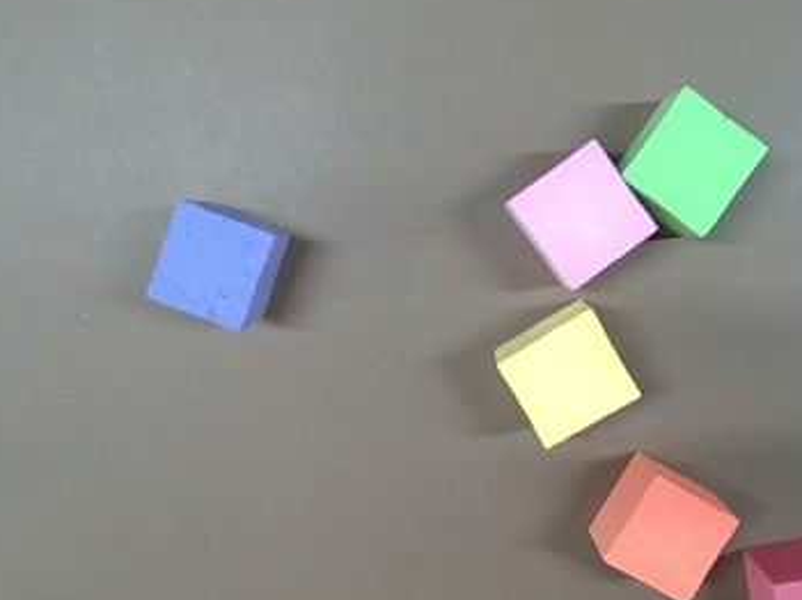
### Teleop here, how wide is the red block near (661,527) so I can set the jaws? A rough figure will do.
I'd say 7 cm.

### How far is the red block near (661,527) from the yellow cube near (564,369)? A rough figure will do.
~11 cm

